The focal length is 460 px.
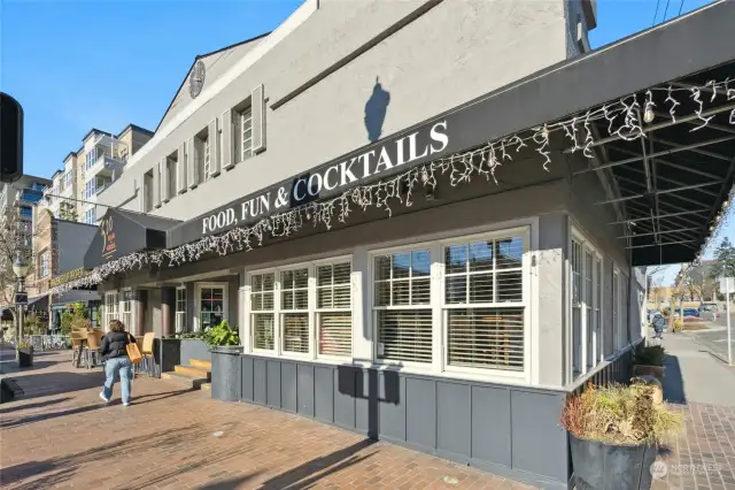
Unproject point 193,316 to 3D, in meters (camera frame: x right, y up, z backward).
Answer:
(-5.10, -2.11, -13.50)

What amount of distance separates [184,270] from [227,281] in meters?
1.25

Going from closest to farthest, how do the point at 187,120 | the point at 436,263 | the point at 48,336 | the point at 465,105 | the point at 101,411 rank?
the point at 465,105 < the point at 436,263 < the point at 101,411 < the point at 187,120 < the point at 48,336

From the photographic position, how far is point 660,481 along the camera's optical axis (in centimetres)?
489

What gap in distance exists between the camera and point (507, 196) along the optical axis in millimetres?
5105

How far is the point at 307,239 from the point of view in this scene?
7.69 metres

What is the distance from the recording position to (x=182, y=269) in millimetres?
12398

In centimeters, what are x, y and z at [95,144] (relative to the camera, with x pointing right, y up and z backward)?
(-2366, 875, -4009)

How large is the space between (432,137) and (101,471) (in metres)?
5.30

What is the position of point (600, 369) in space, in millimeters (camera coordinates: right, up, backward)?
(3269, -1751, -6469)

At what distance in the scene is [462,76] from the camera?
6.14 metres

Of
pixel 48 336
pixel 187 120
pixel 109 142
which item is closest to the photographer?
pixel 187 120

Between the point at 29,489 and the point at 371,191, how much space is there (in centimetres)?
492

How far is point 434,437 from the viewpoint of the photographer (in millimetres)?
5574

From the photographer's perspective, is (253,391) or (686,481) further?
(253,391)

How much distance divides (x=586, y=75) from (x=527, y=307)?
2.46m

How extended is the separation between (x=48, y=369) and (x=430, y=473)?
15288mm

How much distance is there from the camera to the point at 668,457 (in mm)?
5664

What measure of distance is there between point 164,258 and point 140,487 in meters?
7.80

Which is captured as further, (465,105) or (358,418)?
(358,418)

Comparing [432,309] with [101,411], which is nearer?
[432,309]

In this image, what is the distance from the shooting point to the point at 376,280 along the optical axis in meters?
6.63

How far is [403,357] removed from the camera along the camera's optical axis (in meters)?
6.25
